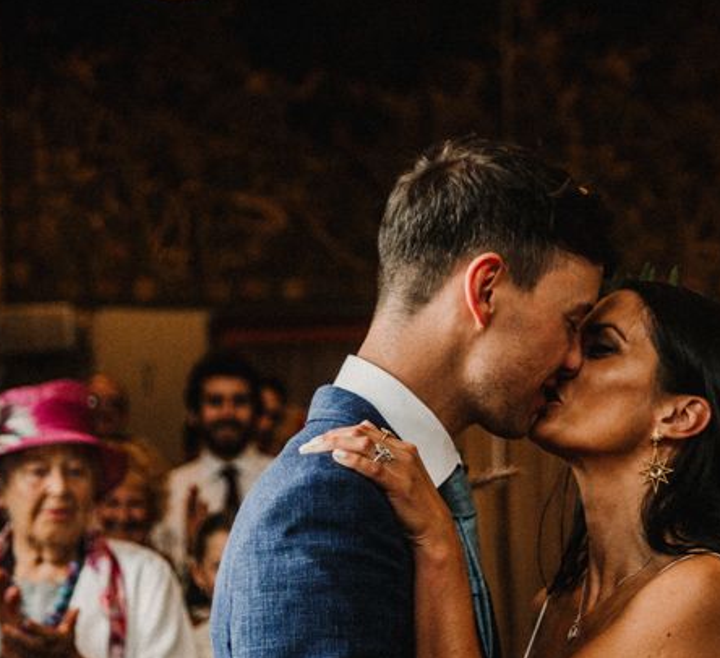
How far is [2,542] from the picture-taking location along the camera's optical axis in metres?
4.21

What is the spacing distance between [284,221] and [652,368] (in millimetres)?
8957

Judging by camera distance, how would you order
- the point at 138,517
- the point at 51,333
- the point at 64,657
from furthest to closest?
the point at 51,333 > the point at 138,517 > the point at 64,657

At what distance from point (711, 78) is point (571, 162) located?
0.99 meters

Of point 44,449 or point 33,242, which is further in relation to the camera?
point 33,242

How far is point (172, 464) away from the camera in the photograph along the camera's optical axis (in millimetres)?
11327

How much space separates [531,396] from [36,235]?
30.6ft

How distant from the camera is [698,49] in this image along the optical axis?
11.3m

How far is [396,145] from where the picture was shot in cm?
1124

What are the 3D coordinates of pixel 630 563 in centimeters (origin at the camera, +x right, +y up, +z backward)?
(35, -30, -238)

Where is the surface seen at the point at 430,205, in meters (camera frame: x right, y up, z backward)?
(0.08, 0.14, -2.01)

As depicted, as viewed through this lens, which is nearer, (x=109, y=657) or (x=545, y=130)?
(x=109, y=657)

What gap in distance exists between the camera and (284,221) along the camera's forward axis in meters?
11.3

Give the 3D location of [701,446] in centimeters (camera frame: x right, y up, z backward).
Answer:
(44, -15, -237)

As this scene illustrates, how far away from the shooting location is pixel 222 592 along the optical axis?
1996 mm

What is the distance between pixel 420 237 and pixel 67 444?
235 centimetres

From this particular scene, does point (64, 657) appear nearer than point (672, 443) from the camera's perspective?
No

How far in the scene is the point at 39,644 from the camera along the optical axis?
3534 millimetres

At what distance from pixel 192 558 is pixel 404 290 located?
371 centimetres

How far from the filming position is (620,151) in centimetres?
1137

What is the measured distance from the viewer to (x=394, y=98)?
11215mm

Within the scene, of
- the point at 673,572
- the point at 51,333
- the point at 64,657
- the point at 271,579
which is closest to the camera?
the point at 271,579

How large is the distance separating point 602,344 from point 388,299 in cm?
45
